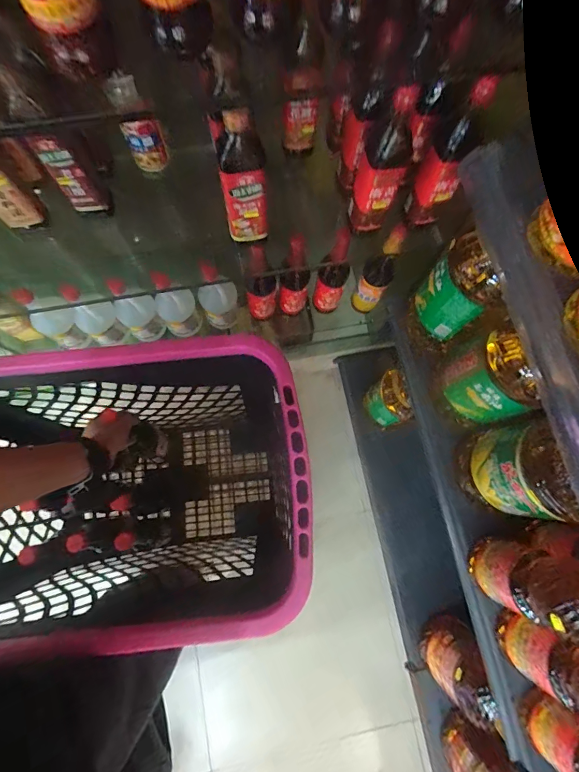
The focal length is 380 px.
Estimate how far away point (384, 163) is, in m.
0.529
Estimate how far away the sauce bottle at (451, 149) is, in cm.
56.0
